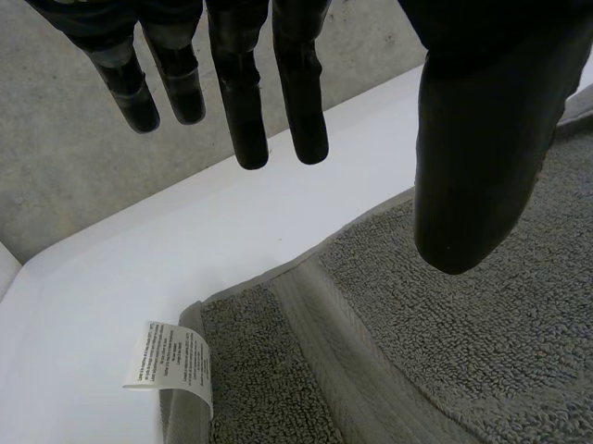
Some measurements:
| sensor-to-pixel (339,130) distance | 576 mm |
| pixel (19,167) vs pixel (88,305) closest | pixel (88,305) |
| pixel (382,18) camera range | 710 mm |
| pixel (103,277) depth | 414 mm |
